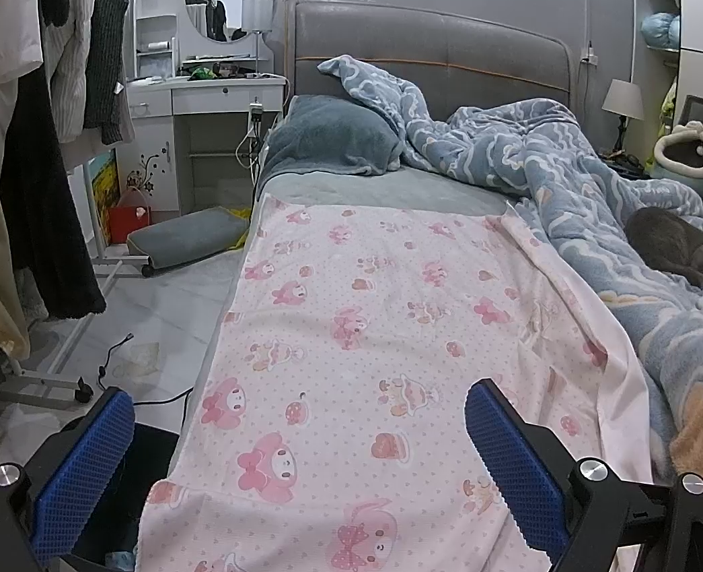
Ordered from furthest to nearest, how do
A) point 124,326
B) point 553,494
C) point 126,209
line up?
point 126,209
point 124,326
point 553,494

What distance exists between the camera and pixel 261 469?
0.30 meters

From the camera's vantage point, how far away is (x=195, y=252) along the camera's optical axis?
58.80 inches

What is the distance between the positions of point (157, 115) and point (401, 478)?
1.71 meters

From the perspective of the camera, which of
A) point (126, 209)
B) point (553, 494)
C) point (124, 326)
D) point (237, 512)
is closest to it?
point (553, 494)

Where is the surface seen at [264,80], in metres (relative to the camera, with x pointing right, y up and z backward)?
(-0.341, 0.847, -1.531)

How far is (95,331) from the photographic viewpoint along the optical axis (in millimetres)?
1075

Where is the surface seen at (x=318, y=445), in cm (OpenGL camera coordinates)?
(-2.5, -13.4, -32.8)

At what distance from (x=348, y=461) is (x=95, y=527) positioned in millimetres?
529

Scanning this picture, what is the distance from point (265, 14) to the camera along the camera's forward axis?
1.48 m

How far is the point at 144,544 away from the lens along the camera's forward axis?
0.22 meters

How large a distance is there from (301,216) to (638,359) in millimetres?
626

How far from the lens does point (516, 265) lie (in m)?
0.62

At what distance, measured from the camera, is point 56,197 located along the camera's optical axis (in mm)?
581

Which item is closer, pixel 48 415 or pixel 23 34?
pixel 23 34

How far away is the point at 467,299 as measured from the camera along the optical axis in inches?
21.89

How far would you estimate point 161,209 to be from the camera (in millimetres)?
1719

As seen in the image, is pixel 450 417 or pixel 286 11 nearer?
pixel 450 417

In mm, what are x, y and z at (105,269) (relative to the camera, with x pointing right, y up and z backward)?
(-911, 55, -1344)

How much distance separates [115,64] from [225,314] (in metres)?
0.91

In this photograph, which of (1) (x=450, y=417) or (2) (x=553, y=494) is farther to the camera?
(1) (x=450, y=417)

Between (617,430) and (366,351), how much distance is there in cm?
28.3

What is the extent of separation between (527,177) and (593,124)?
5.733 ft
